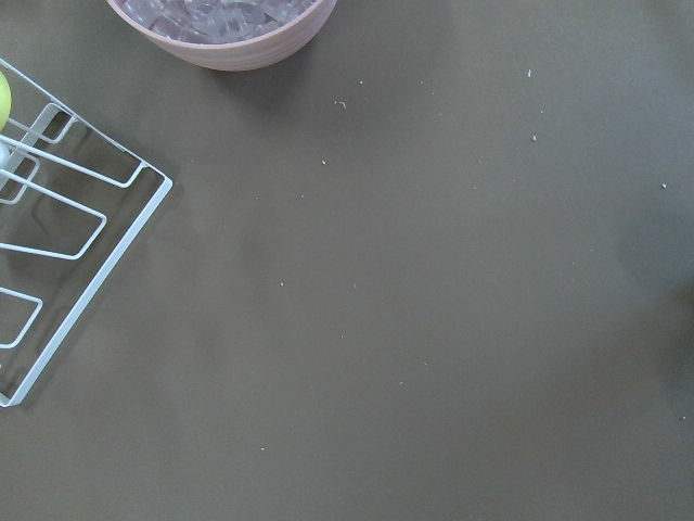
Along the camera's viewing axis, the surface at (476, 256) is 41.9 cm out.
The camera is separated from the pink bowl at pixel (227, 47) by 35.5 cm.
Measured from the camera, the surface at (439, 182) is 42.9 cm away.
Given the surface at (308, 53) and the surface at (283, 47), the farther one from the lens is the surface at (308, 53).
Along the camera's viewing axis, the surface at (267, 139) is 44.1 cm out.
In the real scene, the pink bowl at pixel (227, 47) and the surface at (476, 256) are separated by 25.0 cm, point to point.
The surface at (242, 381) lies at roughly 41.1 cm from the camera.
